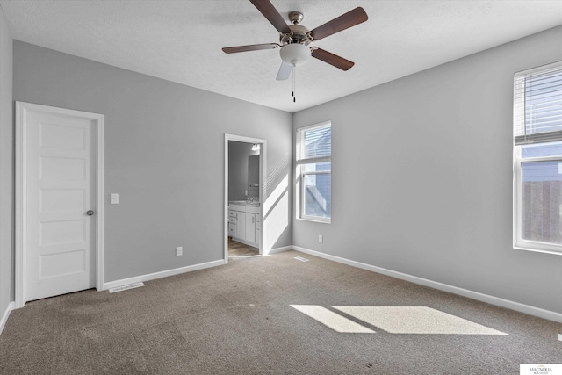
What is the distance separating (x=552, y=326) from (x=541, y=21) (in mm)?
2742

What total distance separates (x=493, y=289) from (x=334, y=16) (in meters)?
3.20

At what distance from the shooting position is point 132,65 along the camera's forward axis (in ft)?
10.9

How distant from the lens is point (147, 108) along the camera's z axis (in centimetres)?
360

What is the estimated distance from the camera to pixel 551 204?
8.57 ft

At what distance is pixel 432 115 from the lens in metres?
3.37

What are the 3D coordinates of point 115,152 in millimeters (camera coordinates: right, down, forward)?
(-2042, -433, 3342)

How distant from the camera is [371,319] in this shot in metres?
2.58

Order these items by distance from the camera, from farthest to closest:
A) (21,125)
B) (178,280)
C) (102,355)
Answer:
1. (178,280)
2. (21,125)
3. (102,355)

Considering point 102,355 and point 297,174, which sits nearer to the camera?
point 102,355

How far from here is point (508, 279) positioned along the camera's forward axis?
2.79 meters

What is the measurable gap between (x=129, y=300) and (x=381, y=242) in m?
3.29

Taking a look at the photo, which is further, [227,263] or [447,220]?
[227,263]

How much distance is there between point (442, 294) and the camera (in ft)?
10.4

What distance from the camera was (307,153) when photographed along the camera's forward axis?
516cm

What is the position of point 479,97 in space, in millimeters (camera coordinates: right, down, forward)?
(2185, -988, 2990)

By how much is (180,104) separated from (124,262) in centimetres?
225

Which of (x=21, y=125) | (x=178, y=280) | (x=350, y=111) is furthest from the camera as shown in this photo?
(x=350, y=111)

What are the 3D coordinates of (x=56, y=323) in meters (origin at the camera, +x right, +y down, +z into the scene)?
(-2.04, 1.24, 2.46)

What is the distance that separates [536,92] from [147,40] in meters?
3.95

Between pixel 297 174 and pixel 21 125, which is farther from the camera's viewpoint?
pixel 297 174

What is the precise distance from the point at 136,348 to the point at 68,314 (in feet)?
3.52

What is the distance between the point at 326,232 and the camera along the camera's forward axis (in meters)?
4.73
